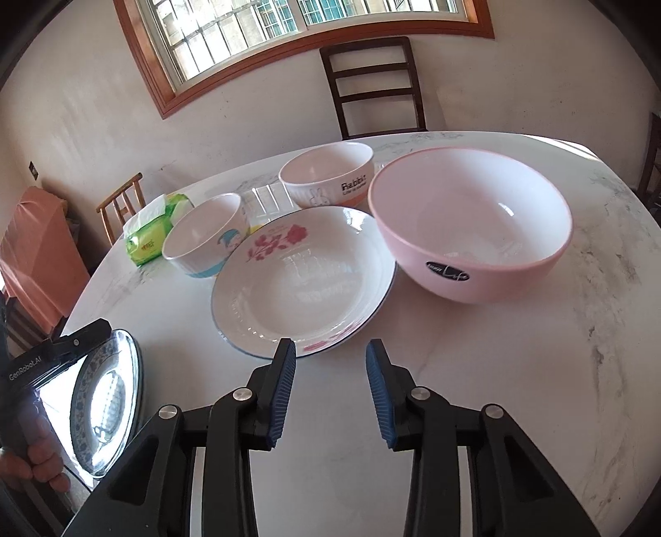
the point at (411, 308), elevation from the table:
0.0 cm
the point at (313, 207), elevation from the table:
3.2 cm
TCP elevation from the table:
5.7 cm
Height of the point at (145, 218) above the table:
6.9 cm
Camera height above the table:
17.5 cm
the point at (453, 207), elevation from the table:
4.4 cm
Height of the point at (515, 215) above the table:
4.9 cm
